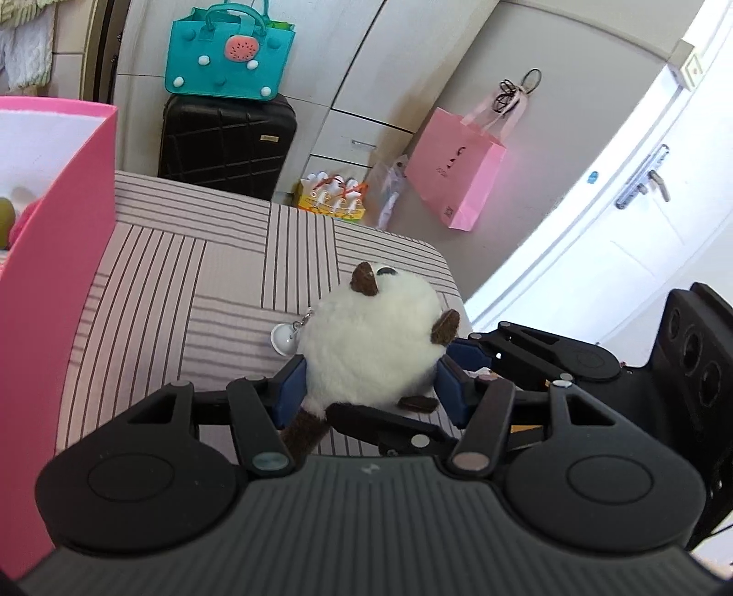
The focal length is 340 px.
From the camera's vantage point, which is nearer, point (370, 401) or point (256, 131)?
point (370, 401)

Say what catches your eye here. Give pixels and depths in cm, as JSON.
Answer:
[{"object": "teal bag", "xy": [229, 50], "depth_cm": 59.1}, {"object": "black suitcase", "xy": [227, 137], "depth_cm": 74.2}, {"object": "pink paper bag", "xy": [453, 179], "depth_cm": 86.7}, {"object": "round white plush toy", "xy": [371, 339], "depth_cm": 14.4}, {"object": "striped bed cover", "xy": [183, 284], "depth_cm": 23.7}]

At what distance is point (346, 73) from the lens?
35.95 inches

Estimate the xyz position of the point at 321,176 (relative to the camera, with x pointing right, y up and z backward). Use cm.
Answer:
(-17.3, 38.6, -120.2)

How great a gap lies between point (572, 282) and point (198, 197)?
98.8cm

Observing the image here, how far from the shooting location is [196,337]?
21.6 centimetres

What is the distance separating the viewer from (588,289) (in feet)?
3.118

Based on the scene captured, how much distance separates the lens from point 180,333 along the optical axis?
0.694ft

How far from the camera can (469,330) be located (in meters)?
0.366

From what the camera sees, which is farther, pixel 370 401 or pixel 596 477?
pixel 370 401

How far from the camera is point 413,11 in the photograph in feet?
2.567

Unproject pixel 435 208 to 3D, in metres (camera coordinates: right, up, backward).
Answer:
(0.185, 0.204, -0.921)

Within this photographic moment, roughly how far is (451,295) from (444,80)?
96.0cm

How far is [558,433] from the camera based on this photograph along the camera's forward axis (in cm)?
6.1

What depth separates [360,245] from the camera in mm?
369

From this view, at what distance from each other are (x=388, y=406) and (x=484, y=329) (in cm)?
94.0

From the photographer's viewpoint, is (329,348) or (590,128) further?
(590,128)

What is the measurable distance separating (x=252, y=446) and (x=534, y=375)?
5.95 inches
